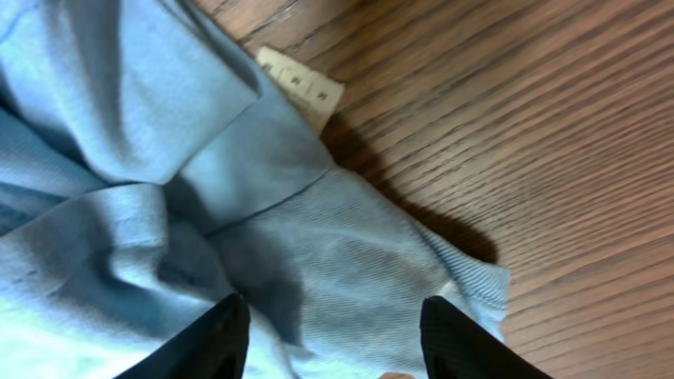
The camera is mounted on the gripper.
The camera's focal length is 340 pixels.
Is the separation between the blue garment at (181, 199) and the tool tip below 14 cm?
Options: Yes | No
Yes
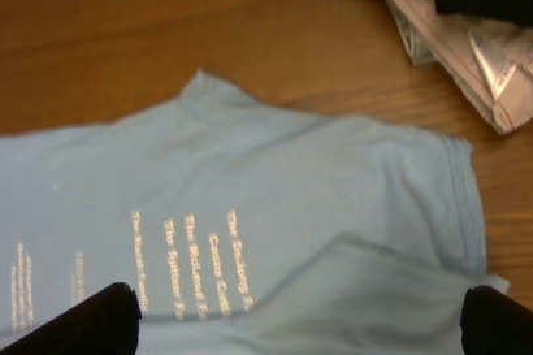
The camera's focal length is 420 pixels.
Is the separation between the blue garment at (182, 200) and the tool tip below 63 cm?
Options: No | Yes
Yes
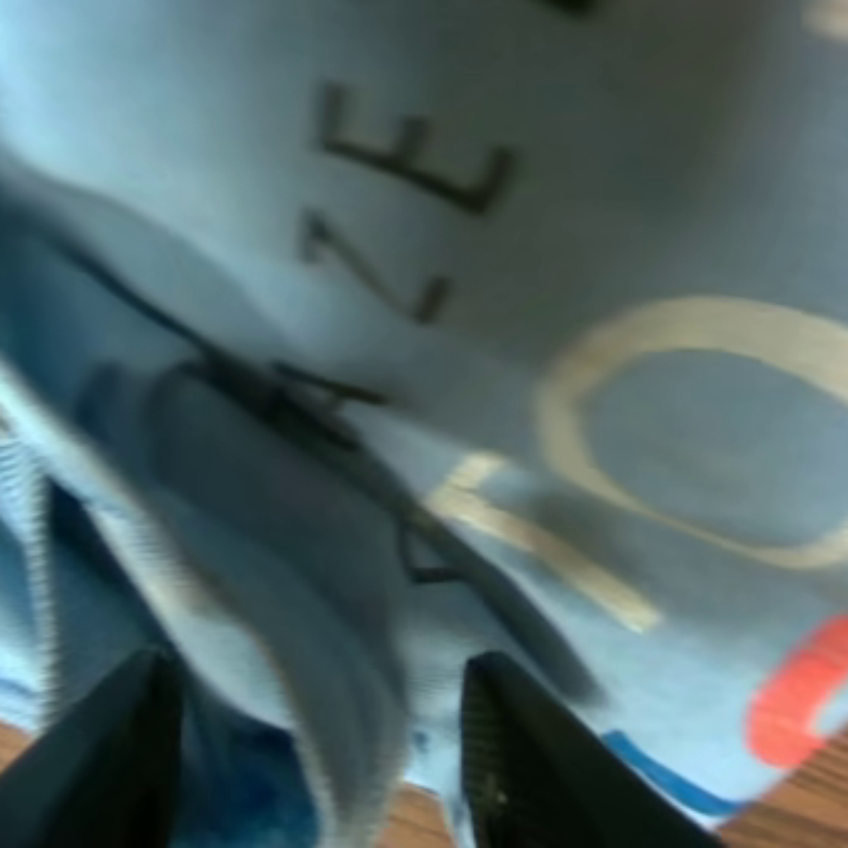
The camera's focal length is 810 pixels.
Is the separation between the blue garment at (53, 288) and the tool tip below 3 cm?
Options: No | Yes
No
